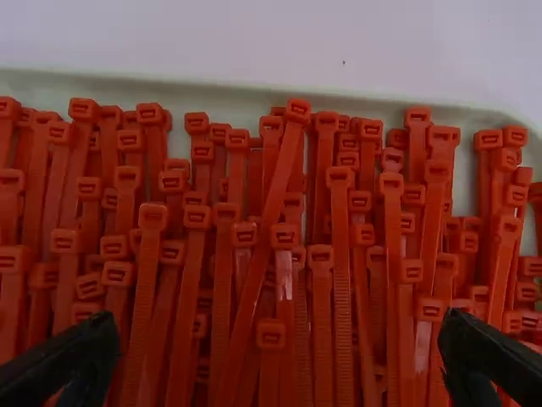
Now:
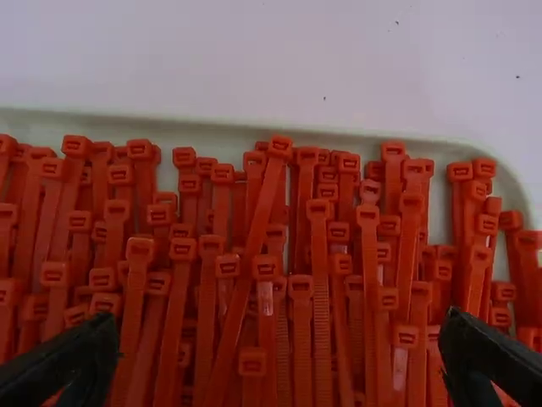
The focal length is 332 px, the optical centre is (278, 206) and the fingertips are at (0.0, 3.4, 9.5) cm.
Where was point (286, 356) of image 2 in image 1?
[305, 329]
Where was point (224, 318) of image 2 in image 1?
[241, 289]
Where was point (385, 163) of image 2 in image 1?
[409, 130]
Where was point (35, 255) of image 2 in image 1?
[44, 222]
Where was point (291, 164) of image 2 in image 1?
[309, 132]
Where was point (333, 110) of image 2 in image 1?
[352, 75]
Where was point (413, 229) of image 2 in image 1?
[439, 199]
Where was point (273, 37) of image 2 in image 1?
out of view
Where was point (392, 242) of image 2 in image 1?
[416, 213]
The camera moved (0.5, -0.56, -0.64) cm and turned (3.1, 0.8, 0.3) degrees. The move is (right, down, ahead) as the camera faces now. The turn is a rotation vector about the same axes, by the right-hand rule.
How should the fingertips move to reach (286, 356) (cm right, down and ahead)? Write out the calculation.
In image 1: (305, 329)
Lens distortion: small
Without the rotation = (305, 329) rotated by (-3.1, -0.8, -0.3) degrees = (302, 350)
Shift in x = 302 - 286 = 16 px
Pixels from centre = 302 - 278 = 24 px
Depth = (focal length · move right - pixels from centre · move ahead) / shift = (332 · 0.5 - 24 · (-0.64)) / 16 = (166 - (-15.36)) / 16 = 181.36 / 16 = 11.3 cm
Right of the camera = (x - centre x) · depth / focal length = (286 - 278) · 11.3 / 332 = 0.3 cm
Down from the camera = (y - centre y) · depth / focal length = (356 - 206) · 11.3 / 332 = 5.1 cm
Offset = (right, down, depth) - fingertips = (0.3, 5.1, 11.3) - (0.0, 3.4, 9.5) = (0.3, 1.7, 1.8) cm
Between the fingers? no
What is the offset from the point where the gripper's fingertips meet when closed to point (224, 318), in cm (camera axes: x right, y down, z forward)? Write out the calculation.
In image 1: (241, 289)
Lens distortion: small
Without the rotation = (241, 289) rotated by (-3.1, -0.8, -0.3) degrees = (236, 309)
Shift in x = 236 - 224 = 12 px
Pixels from centre = 236 - 278 = -42 px
Depth = (focal length · move right - pixels from centre · move ahead) / shift = (332 · 0.5 - (-42) · (-0.64)) / 12 = (166 - 26.88) / 12 = 139.12 / 12 = 11.6 cm
Right of the camera = (x - centre x) · depth / focal length = (224 - 278) · 11.6 / 332 = -1.9 cm
Down from the camera = (y - centre y) · depth / focal length = (318 - 206) · 11.6 / 332 = 3.9 cm
Offset = (right, down, depth) - fingertips = (-1.9, 3.9, 11.6) - (0.0, 3.4, 9.5) = (-1.9, 0.5, 2.1) cm
Between the fingers? no
